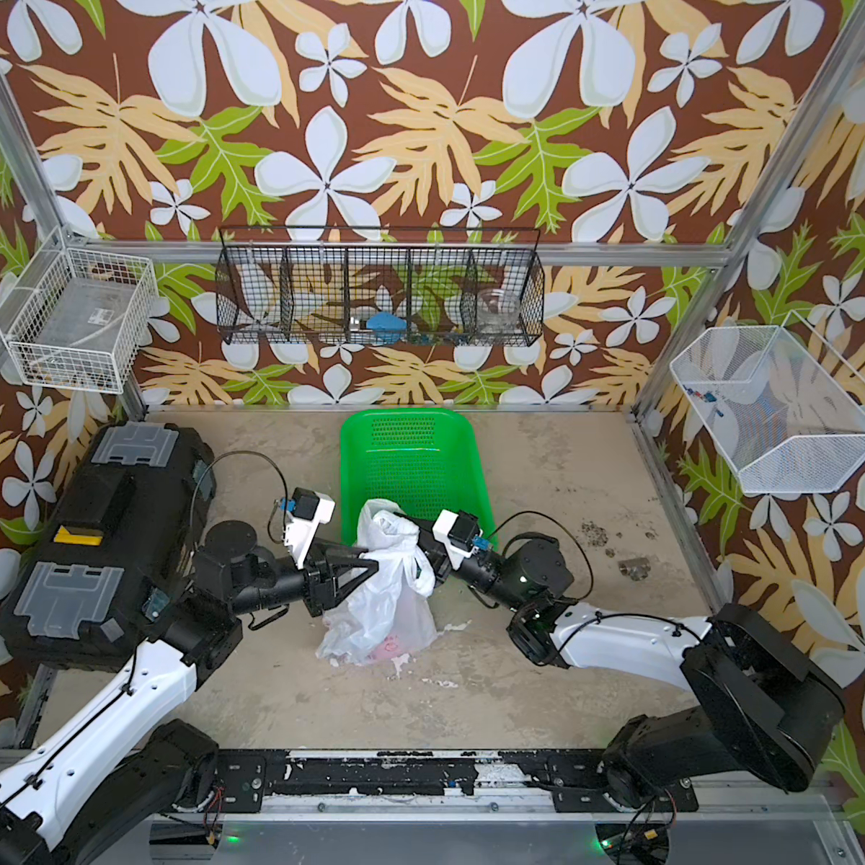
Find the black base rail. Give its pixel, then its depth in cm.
(239, 781), 75.6 cm
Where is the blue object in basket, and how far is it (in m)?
(383, 325), 0.964 m
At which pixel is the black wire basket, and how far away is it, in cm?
(329, 286), 99.8 cm
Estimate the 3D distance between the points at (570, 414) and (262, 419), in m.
0.721
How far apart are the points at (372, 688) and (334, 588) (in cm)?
28.3
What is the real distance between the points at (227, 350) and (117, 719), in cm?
82.2
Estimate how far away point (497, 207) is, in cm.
90.7
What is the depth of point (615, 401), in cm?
126.9
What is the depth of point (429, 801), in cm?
74.5
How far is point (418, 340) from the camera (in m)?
0.952
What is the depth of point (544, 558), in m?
0.623
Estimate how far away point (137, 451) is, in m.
0.920
